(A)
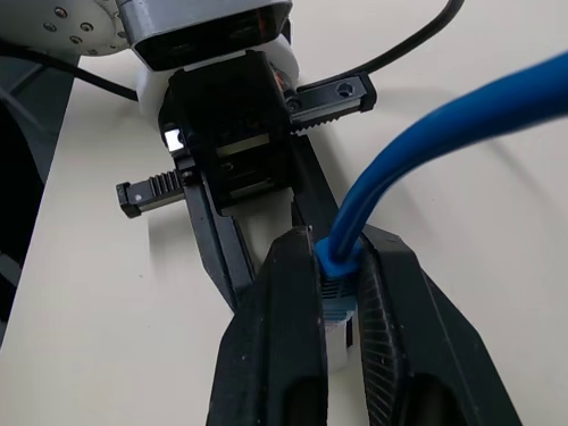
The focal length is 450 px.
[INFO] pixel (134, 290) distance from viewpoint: 0.191 metres.
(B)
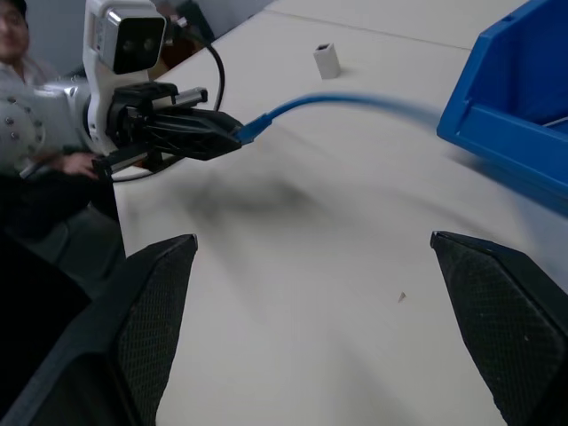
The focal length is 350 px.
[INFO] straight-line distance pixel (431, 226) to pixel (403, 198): 0.033 metres.
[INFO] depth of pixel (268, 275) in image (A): 0.074 metres.
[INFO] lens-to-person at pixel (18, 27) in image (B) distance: 0.913 metres.
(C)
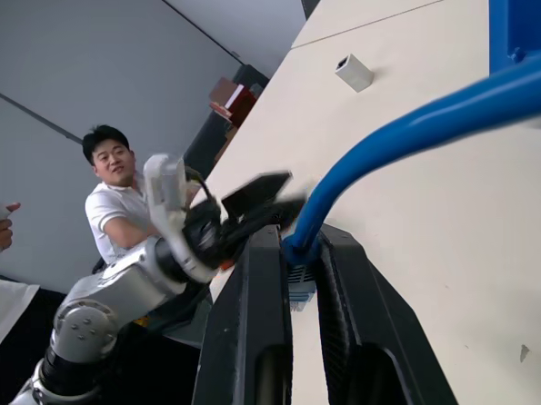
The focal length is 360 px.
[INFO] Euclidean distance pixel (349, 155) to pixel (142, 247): 0.263 metres.
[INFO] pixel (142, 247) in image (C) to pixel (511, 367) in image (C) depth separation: 0.139 metres.
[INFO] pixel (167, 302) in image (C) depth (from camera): 0.336 metres.
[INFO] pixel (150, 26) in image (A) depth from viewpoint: 0.095 metres.
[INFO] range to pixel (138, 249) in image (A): 0.202 metres.
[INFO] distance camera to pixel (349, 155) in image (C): 0.063 metres.
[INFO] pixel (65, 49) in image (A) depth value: 0.198 metres.
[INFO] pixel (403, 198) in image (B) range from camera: 0.249 metres.
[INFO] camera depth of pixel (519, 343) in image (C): 0.156 metres.
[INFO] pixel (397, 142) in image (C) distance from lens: 0.058 metres.
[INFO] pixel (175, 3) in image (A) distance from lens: 0.094 metres.
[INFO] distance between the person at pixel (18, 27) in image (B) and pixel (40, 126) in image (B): 0.897 metres.
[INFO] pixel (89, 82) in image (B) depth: 0.253 metres.
